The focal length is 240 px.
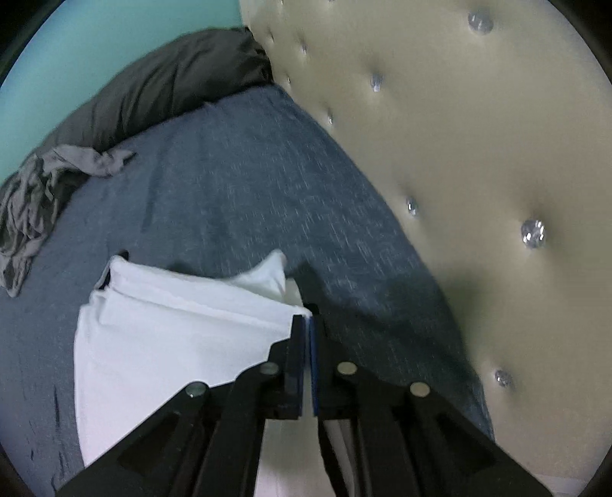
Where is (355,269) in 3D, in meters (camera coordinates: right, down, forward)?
(0.049, 0.008, 0.224)

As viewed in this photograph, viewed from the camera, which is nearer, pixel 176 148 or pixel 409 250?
pixel 409 250

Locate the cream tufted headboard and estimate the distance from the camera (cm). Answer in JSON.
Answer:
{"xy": [478, 153], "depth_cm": 10.8}

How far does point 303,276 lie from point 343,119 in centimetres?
20.6

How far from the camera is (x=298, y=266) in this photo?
0.237 metres

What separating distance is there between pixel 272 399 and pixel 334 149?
0.318m

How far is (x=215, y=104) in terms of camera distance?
0.445 metres

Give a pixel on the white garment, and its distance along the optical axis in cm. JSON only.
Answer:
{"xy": [161, 337], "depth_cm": 13.1}

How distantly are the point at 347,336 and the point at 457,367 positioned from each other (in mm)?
112

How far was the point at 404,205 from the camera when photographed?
8.50 inches

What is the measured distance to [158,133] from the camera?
1.435ft

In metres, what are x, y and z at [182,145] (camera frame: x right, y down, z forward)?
(-0.252, -0.238, 0.390)

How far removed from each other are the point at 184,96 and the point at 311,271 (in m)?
0.547

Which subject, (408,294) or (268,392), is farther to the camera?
(408,294)

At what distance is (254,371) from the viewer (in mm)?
75

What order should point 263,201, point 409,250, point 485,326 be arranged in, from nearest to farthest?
1. point 485,326
2. point 409,250
3. point 263,201

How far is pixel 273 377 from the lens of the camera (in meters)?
0.073

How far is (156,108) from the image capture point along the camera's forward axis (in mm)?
409

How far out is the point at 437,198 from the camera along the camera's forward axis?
0.546ft
